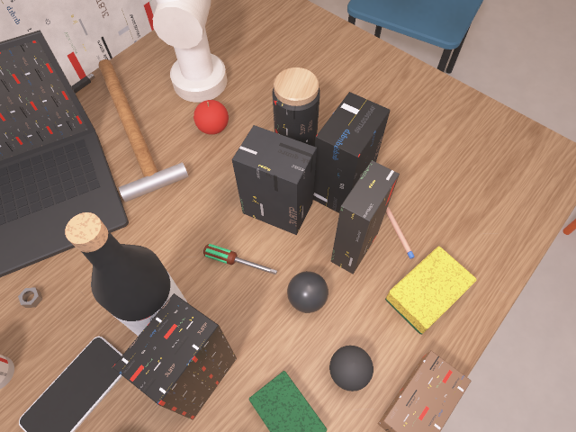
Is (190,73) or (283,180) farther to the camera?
(190,73)

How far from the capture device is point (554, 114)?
6.626ft

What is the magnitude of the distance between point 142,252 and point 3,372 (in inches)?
11.98

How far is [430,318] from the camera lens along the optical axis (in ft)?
2.00

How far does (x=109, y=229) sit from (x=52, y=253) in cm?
8.9

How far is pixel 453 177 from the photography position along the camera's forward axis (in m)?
0.76

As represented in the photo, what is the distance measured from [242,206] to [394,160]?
277 millimetres

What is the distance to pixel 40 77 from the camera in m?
0.70

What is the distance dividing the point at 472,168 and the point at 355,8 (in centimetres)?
114.6

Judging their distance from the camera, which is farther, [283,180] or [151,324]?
[283,180]

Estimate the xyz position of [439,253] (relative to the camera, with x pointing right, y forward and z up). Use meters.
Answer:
(0.221, 0.657, -0.054)

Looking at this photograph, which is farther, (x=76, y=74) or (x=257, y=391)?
(x=76, y=74)

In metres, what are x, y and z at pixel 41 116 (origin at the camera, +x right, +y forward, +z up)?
(-0.405, 0.743, 0.163)

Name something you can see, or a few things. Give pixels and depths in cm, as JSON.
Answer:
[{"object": "sponge", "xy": [429, 290], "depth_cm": 63.0}]

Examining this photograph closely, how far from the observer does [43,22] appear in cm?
87.4

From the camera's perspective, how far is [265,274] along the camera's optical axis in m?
0.68

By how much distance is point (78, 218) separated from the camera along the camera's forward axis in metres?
0.39

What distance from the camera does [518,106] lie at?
80.49 inches
